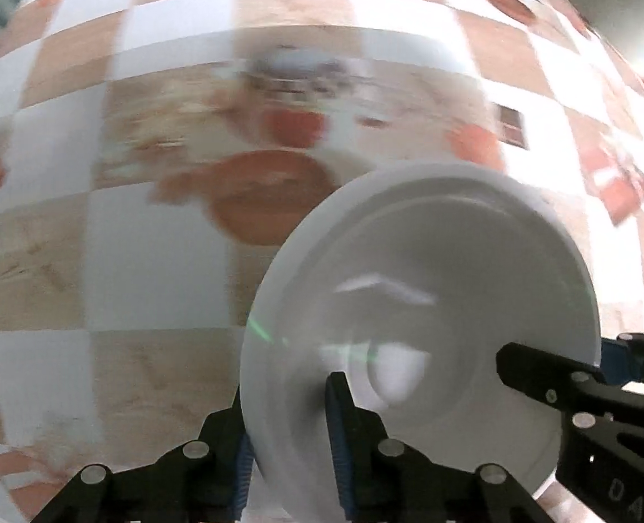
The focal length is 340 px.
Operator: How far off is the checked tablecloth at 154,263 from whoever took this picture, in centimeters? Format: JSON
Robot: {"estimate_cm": 12.1}
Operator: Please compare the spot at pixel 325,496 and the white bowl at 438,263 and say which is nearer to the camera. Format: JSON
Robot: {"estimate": "spot at pixel 325,496"}
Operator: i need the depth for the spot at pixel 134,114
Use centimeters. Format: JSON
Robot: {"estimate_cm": 12.8}
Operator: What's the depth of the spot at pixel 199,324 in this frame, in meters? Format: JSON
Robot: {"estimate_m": 0.120}
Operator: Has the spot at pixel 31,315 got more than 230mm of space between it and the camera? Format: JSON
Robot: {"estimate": false}
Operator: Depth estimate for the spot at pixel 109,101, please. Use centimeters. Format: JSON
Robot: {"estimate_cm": 12.7}
